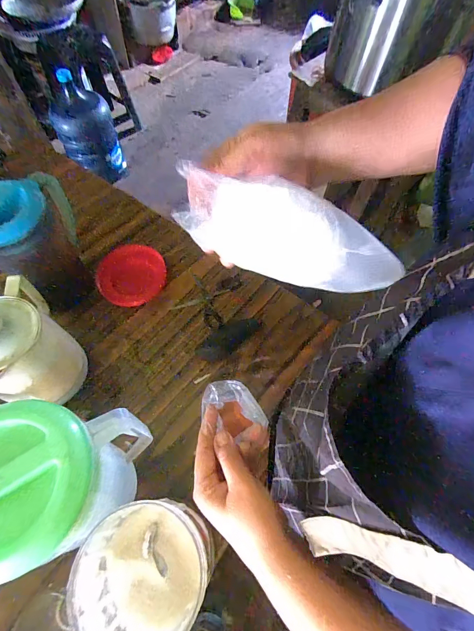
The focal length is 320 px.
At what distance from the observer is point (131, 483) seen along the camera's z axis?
1.640 feet

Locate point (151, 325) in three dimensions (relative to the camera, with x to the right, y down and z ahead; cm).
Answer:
(-17.4, 2.1, 65.5)

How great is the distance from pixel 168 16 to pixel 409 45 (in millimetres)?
1761

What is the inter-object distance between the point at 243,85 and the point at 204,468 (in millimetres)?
2596

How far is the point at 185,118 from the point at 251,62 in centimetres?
57.1

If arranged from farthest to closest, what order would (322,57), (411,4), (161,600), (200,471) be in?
(322,57), (411,4), (161,600), (200,471)

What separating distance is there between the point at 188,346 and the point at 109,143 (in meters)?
1.57

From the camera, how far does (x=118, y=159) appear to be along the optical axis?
64.94 inches

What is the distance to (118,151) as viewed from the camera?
165.0 centimetres

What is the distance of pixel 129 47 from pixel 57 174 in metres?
1.24

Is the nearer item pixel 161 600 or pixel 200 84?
pixel 161 600

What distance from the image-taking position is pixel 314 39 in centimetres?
150.4

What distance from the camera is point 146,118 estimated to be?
202.3cm

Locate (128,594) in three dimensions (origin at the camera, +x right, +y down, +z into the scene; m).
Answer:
(-0.143, 0.366, 0.425)

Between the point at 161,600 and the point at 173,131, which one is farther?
the point at 173,131

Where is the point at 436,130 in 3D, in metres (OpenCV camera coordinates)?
(0.190, -0.176, 0.308)

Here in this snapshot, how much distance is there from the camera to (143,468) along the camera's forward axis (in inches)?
21.00

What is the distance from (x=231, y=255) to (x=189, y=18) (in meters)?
2.65

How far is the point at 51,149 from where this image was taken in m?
1.46

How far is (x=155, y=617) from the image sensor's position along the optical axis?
1.325 feet

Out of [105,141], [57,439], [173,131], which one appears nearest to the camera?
[57,439]

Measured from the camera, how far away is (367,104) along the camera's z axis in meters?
0.29
